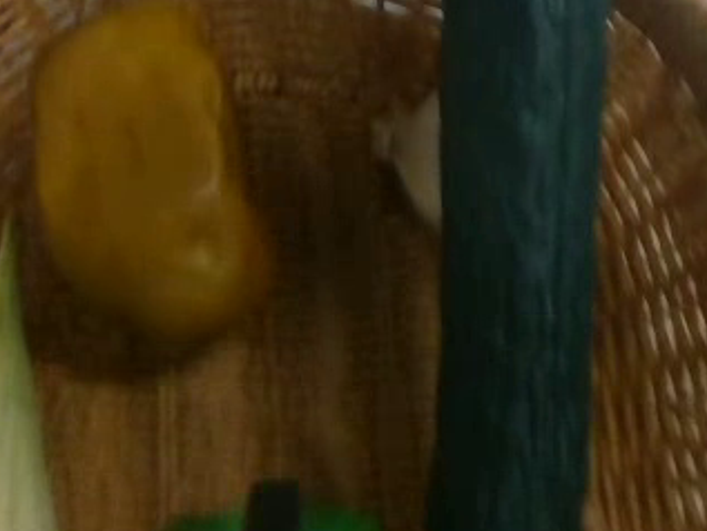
The distance between the lens and the orange-yellow pepper located at (139, 179) is 33 cm.
The picture puts point (523, 288) at a depth of 29 cm.
Measured from the camera, the long dark cucumber located at (520, 188) is 29 cm away.
Along the camera's viewing axis, point (105, 143) is 33 cm out.
